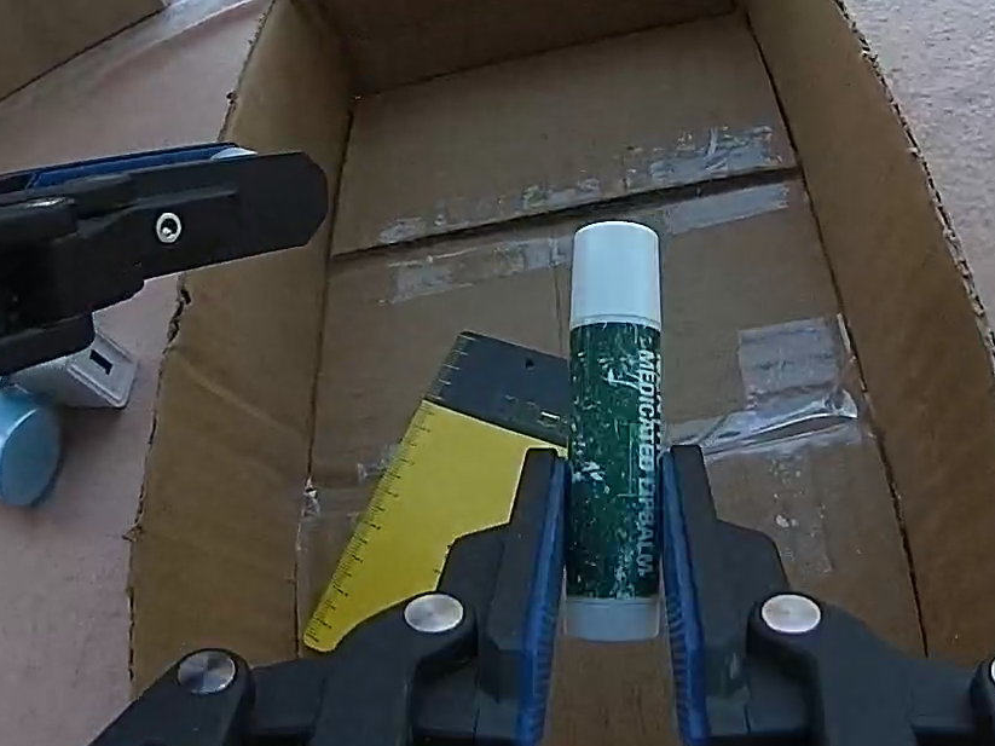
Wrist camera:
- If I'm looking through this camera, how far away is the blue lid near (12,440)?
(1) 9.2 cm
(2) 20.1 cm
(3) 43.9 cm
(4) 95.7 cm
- 2
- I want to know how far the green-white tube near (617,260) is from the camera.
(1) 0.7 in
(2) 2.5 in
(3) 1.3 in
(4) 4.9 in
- 4
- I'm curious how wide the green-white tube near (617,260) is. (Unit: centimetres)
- 1.5 cm
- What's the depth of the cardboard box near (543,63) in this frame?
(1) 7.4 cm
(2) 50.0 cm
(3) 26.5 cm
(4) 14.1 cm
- 3
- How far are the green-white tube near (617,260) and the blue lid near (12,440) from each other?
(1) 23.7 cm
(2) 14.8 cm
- 1
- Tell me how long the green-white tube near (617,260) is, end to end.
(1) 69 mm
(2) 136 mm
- 1
